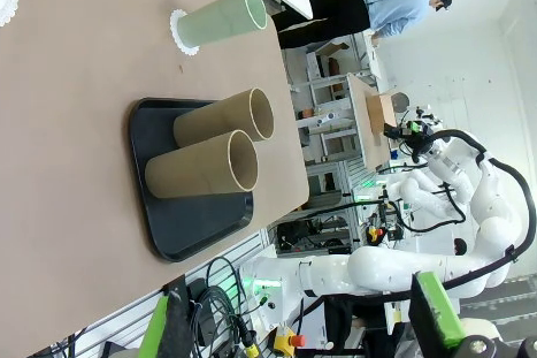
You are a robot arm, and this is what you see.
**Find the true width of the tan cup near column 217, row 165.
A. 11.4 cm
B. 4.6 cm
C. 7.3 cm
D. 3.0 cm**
C. 7.3 cm

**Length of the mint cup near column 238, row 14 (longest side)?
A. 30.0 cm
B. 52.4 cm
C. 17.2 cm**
C. 17.2 cm

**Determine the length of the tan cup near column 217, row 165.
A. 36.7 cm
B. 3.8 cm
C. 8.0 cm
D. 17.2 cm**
D. 17.2 cm

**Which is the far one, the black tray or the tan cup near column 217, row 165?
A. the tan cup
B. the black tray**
B. the black tray

